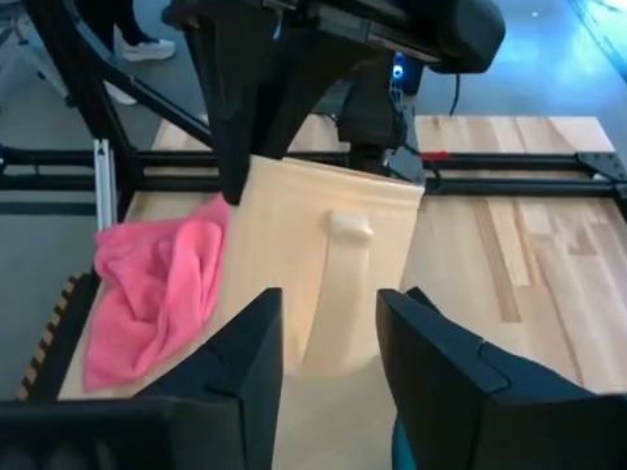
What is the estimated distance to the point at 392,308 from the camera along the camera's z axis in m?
0.096

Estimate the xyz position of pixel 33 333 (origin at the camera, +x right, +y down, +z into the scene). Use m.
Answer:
(-0.955, 0.336, 1.410)

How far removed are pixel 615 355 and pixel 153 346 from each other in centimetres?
53.7

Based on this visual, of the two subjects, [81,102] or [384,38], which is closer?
[384,38]

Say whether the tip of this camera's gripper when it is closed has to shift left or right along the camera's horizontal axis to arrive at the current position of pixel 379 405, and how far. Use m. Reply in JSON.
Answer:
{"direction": "right", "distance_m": 0.043}

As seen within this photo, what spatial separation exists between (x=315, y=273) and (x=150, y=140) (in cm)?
64.7

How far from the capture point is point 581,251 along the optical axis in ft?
1.939

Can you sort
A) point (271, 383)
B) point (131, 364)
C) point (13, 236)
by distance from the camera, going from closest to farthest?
point (271, 383) → point (131, 364) → point (13, 236)

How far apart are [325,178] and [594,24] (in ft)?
10.649

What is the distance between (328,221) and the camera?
0.520 feet

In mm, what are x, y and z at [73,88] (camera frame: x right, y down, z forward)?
(-289, -177, 501)

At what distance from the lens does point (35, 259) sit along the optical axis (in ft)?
5.223

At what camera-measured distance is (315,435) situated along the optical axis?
313mm

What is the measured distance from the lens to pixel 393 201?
0.162 meters

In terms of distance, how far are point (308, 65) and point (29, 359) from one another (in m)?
1.590

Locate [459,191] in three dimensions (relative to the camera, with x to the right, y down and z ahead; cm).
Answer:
(21.8, -6.6, 64.8)

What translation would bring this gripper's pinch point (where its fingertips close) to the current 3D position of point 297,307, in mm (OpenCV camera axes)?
(-13, 10, 58)

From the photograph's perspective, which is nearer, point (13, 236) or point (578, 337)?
point (578, 337)

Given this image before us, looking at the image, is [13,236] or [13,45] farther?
[13,45]

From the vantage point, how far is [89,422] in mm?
34

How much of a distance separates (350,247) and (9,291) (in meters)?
1.768

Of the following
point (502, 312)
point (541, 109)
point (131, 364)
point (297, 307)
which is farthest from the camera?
point (541, 109)

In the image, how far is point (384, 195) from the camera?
0.524ft

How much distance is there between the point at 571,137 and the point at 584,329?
0.346m

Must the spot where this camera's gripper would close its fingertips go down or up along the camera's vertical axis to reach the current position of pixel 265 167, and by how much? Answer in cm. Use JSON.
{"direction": "up", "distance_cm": 4.4}

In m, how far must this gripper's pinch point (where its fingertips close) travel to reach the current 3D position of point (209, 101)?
0.097

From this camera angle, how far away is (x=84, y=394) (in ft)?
1.539
